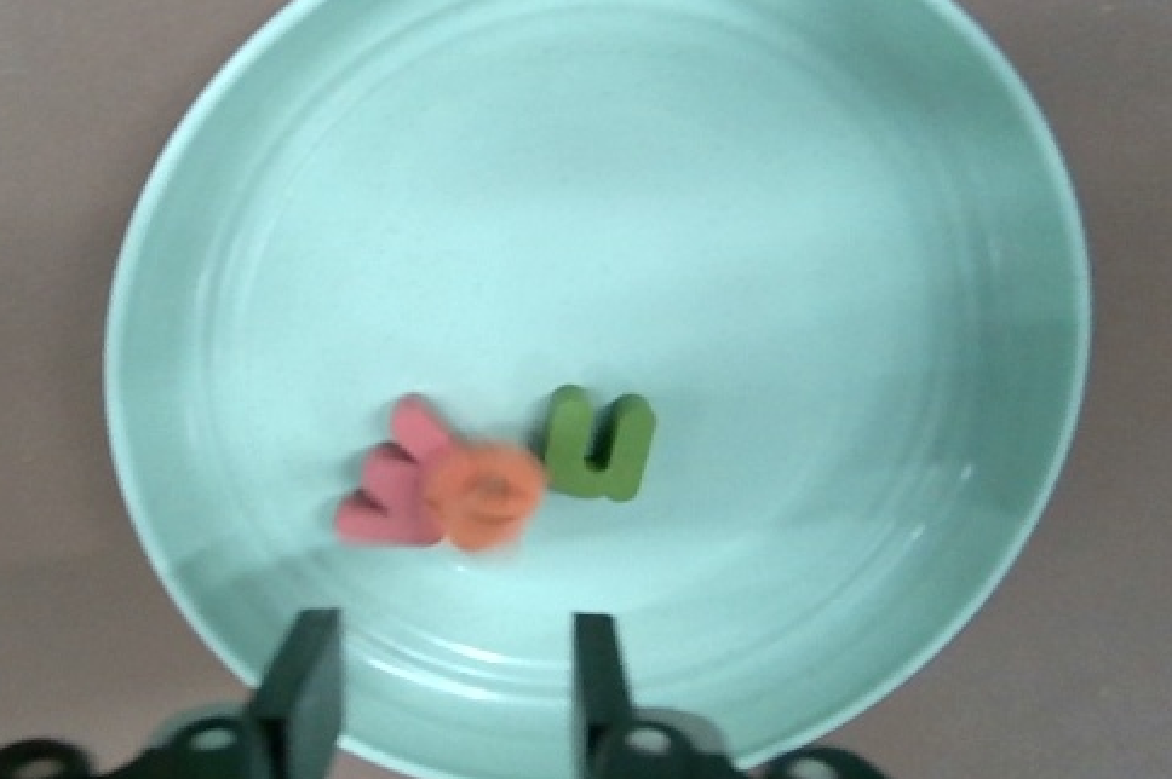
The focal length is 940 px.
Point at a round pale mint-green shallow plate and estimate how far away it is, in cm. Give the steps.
Pixel: (657, 141)
Edges: (109, 418), (1083, 253)
Span in pixels = sqrt((1083 - 109)**2 + (418 - 253)**2) = 988 px
True span ~ 19.4 cm
Depth = focal length * true span / span in pixels = 940 * 19.4 / 988 = 18.5 cm
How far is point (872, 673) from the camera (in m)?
0.220
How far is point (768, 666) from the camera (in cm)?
23.0
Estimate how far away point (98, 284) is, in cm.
19.8
